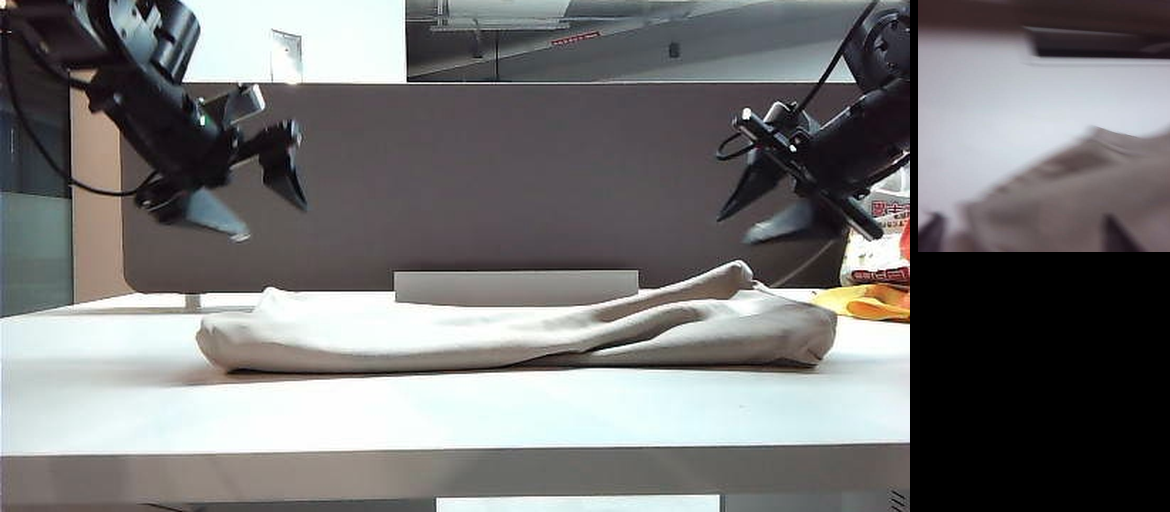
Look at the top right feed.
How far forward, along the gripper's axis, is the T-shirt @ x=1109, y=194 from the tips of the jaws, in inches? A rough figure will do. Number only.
5
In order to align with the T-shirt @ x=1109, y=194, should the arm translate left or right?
right
